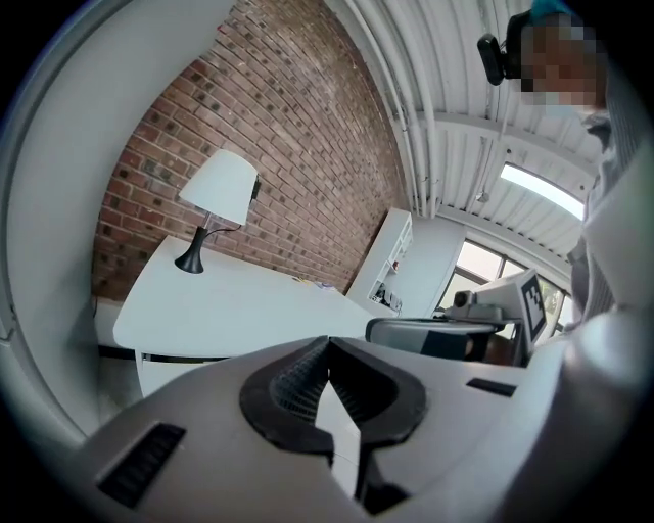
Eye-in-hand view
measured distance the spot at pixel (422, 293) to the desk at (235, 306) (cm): 295.4
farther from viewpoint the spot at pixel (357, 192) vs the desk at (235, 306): spot at pixel (357, 192)
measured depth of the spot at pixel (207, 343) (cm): 22.0
